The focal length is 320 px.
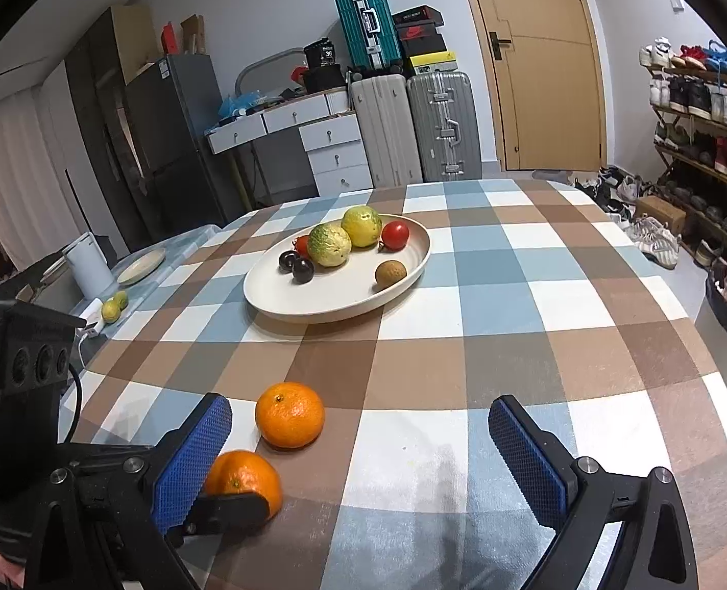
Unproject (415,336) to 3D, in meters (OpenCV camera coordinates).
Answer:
(0.039, 0.031, 0.234)

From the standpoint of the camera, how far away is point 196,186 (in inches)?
73.94

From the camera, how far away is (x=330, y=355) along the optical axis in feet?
0.776

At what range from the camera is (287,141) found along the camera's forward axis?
2.086 meters

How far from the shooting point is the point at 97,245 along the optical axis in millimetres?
852

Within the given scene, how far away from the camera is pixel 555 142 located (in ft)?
5.895

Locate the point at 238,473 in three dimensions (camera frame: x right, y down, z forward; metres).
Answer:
(-0.062, 0.088, 0.129)

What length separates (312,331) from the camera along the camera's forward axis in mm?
265

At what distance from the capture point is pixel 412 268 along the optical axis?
30.2cm

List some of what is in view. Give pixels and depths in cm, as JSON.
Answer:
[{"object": "plate", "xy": [264, 293], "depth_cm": 31.4}, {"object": "loose orange", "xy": [290, 414], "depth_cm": 16.0}, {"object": "checked tablecloth", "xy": [499, 265], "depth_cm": 28.5}]

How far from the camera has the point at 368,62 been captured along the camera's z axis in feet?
4.534

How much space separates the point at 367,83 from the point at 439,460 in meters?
1.774

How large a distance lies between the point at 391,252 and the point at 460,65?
2.077m

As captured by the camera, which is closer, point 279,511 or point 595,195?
point 279,511

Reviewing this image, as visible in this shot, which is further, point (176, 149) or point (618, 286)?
point (176, 149)

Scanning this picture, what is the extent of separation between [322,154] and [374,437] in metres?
1.811

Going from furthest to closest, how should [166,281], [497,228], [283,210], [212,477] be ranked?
[283,210] > [166,281] > [497,228] > [212,477]

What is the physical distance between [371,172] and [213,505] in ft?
6.037
